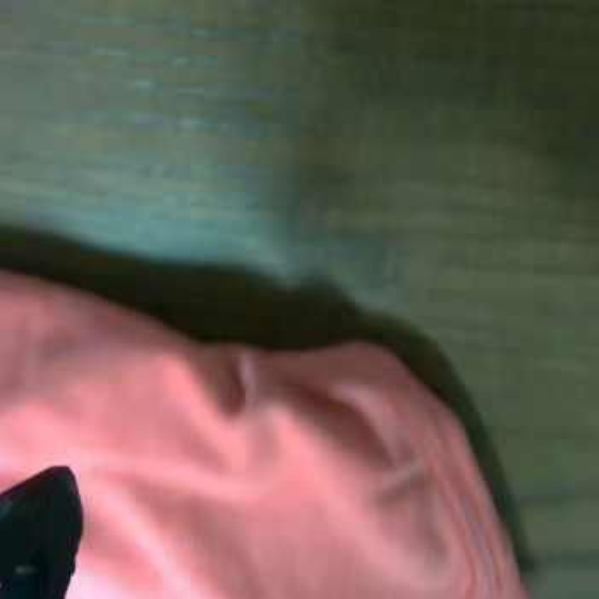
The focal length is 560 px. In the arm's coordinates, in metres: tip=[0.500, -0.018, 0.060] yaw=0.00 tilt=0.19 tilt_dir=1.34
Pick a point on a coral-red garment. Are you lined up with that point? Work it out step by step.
Coral-red garment: pixel (284, 496)
Going straight down, the gripper lands at: (340, 374)
Offset right in the picture ≈ -0.017 m
Offset up in the picture ≈ -0.038 m
Picture right, in the arm's axes = (cos(yaw), sin(yaw)) = (cos(0.00), sin(0.00)) = (1.000, 0.000)
Picture up, in the arm's axes = (-sin(yaw), cos(yaw)) = (0.000, 1.000)
Move = offset right · picture right + offset up · picture up = -0.017 · (1.000, 0.000) + (-0.038) · (0.000, 1.000) = (-0.017, -0.038) m
New position = tip + move = (0.500, -0.018) + (-0.017, -0.038) = (0.483, -0.056) m
Distance to move = √((-0.017)² + (-0.038)²) = 0.042 m
Lined up (within 0.02 m)? 0.042 ≥ 0.02, so no
